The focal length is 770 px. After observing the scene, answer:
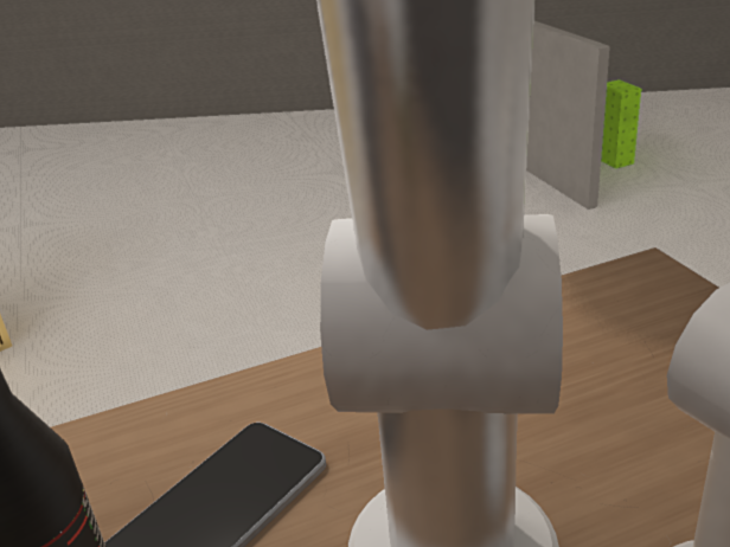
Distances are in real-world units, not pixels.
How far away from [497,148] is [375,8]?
6.4cm

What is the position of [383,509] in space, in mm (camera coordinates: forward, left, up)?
(456, -11, -140)

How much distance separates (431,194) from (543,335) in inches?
3.29

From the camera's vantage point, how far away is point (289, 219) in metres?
2.516

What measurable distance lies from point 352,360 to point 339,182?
2.448m

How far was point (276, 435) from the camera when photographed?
1.835 feet

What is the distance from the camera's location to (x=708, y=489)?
1.141 ft

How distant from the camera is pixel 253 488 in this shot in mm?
516

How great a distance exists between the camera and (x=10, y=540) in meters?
0.342

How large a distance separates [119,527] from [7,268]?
6.907 feet

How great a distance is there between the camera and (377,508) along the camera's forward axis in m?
0.457

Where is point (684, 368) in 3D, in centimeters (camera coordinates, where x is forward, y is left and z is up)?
(31.8, -13.3, -4.0)

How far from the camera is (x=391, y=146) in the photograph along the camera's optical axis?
249mm

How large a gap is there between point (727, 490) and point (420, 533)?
0.475 ft

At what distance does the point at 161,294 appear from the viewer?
7.133ft

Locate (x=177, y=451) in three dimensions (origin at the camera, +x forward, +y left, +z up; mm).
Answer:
(565, 137, -130)

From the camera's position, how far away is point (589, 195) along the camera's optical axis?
2.374 metres
